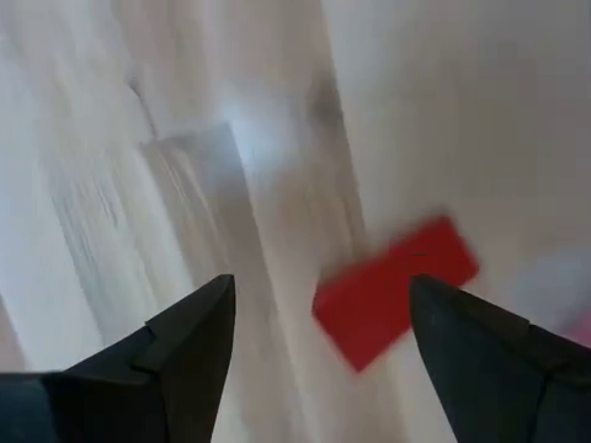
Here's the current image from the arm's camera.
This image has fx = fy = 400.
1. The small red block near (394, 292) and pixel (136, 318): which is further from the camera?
pixel (136, 318)
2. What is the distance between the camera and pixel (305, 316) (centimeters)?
~17.1 cm
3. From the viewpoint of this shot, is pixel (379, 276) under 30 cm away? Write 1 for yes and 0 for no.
1
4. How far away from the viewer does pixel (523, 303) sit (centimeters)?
~16.1 cm
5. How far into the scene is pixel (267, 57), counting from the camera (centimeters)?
~15.0 cm
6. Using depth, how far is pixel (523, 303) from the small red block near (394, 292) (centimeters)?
~5.4 cm
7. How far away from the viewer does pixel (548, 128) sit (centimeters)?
~14.6 cm
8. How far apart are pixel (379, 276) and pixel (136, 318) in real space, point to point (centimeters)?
~11.1 cm
